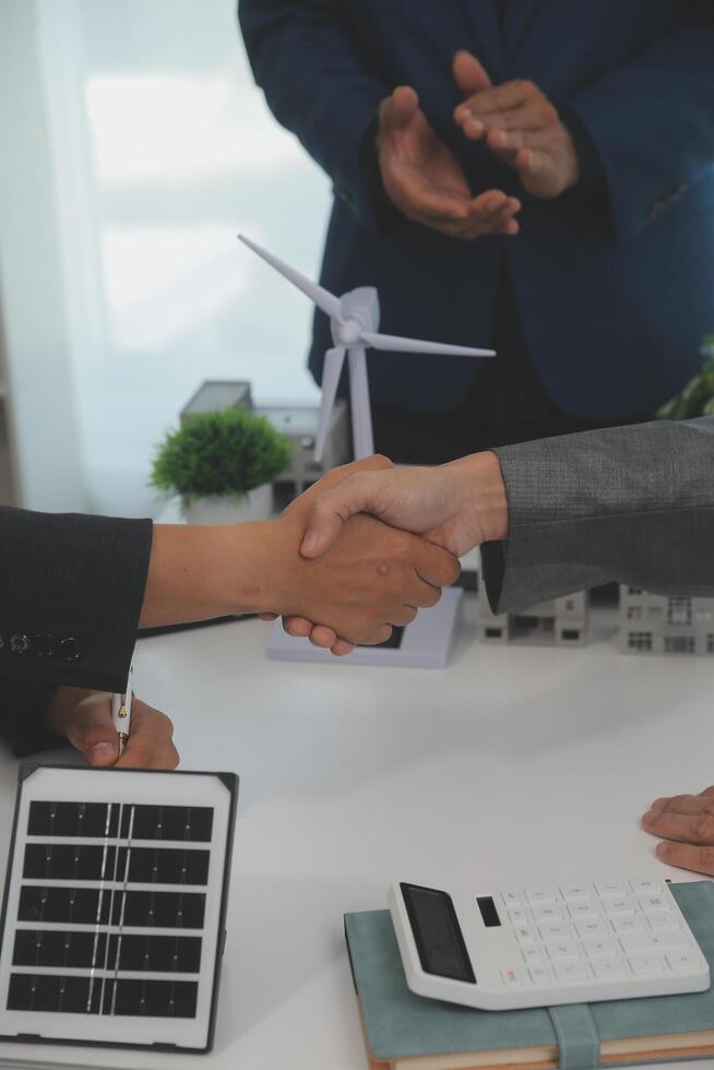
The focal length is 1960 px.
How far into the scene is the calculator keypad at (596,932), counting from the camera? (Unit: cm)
112.8 cm

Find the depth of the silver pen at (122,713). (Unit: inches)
49.1 in

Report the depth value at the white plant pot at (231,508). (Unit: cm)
158.7 cm

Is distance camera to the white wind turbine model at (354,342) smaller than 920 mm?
no

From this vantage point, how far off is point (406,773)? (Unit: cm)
133.2 cm

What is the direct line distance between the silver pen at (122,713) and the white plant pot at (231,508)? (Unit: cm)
36.9 cm

